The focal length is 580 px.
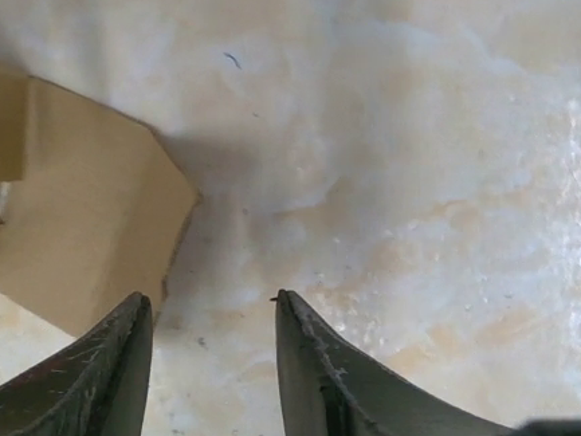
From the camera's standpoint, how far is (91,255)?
0.21 m

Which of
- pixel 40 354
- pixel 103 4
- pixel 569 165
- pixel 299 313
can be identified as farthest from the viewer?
pixel 40 354

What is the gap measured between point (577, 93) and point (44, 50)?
0.565ft

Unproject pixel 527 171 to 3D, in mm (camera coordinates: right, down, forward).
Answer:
(67, -13, 174)

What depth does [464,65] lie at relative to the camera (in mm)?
172

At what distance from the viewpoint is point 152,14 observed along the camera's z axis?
190mm

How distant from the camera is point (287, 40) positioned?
0.18 m

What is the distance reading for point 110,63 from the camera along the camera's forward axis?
0.20m

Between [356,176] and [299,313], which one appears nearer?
[299,313]

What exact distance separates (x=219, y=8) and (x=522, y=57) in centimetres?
9.1

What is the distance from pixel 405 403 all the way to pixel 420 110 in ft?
0.37

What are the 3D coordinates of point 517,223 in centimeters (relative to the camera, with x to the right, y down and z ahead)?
(6.6, 0.2, 17.8)

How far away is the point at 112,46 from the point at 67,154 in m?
0.04

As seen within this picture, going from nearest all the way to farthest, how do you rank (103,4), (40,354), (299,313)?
1. (299,313)
2. (103,4)
3. (40,354)

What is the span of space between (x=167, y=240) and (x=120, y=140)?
40 mm

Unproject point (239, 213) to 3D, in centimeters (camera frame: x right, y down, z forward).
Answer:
(-1.8, -0.1, 19.7)

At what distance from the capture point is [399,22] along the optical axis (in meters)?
0.17

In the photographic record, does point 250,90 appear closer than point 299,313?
No

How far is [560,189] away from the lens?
0.17 metres

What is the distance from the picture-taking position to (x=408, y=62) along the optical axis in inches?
6.90

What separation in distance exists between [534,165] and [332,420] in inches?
4.86

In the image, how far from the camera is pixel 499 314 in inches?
7.26

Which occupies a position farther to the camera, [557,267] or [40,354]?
[40,354]
